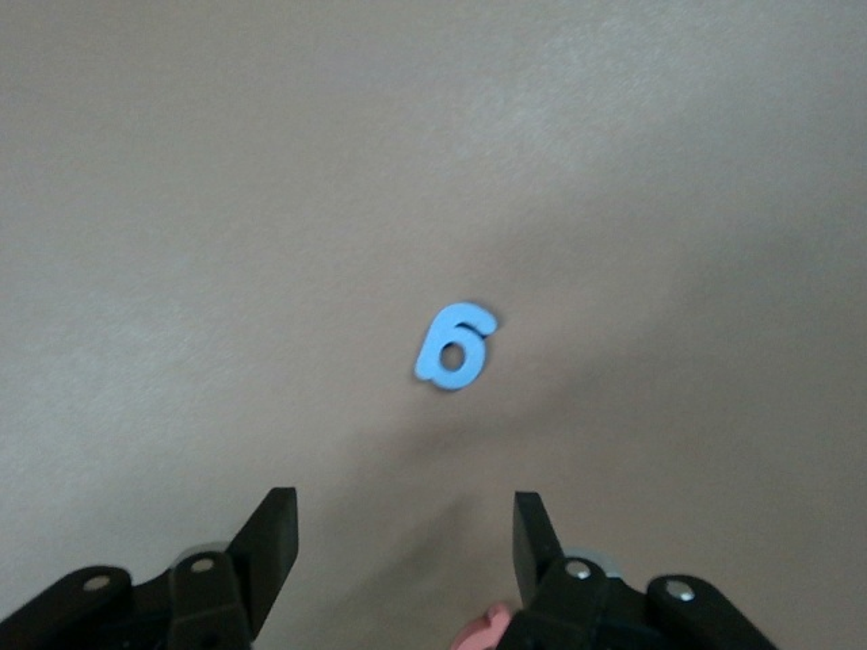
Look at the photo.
In the left-right direction, the blue g-shaped letter is displaced from the claw by 20 millimeters to the right.
The along-axis distance from the fingertips to the blue g-shaped letter works out to 41 millimeters.
